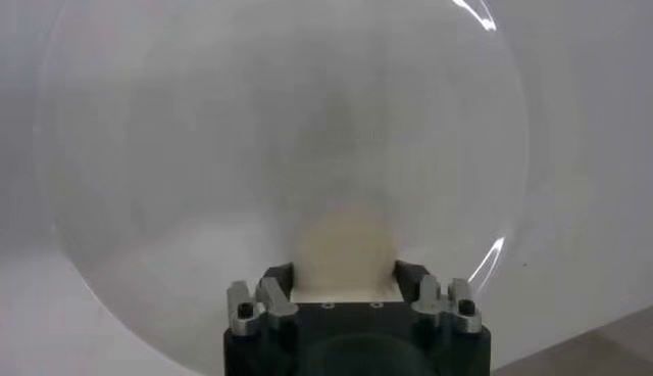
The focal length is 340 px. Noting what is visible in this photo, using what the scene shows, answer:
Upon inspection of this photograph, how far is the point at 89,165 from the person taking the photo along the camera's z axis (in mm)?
188

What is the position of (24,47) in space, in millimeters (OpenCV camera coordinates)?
(-171, -82, 188)

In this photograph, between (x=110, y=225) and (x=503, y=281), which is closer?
(x=110, y=225)

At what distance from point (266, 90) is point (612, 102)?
0.976ft

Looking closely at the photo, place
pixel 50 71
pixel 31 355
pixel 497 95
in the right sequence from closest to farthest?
1. pixel 50 71
2. pixel 31 355
3. pixel 497 95

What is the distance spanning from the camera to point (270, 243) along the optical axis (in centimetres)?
22.2

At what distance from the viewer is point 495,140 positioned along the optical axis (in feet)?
0.850

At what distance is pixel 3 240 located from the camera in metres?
0.190

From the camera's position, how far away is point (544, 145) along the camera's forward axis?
27.5 centimetres

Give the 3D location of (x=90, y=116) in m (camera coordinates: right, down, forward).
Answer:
(-0.133, -0.043, 0.186)

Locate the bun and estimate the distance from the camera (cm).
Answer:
[346, 255], 22.6 cm

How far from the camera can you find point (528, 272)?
27.0cm

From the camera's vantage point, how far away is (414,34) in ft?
0.776

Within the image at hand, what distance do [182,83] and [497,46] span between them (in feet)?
0.725

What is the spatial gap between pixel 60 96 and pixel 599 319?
440 millimetres

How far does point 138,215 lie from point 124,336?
7.7cm

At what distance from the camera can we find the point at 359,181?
23.5cm

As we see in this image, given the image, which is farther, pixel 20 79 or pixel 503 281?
pixel 503 281
